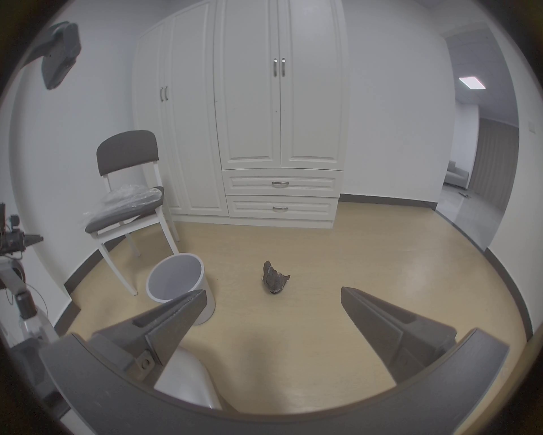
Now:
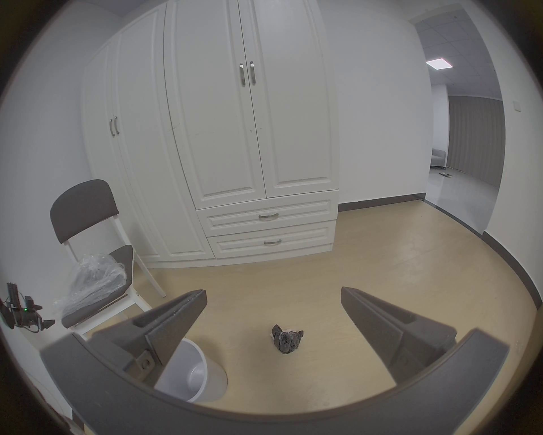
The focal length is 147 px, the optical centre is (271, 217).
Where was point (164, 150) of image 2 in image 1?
[204, 118]
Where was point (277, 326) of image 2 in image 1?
[268, 262]
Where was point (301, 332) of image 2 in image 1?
[288, 276]
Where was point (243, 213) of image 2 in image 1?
[259, 178]
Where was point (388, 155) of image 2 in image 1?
[402, 156]
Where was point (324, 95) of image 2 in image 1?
[339, 90]
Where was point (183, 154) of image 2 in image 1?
[219, 123]
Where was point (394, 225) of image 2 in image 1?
[397, 222]
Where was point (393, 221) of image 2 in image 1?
[397, 219]
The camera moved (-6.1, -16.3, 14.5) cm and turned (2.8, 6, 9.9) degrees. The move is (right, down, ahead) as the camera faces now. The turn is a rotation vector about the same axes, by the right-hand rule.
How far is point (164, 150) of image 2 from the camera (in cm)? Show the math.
In image 1: (204, 118)
Lens distortion: too large to triangulate
Depth ≈ 60.0 cm
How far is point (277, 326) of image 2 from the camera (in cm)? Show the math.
In image 1: (268, 262)
Lens distortion: too large to triangulate
Depth ≈ 44.3 cm
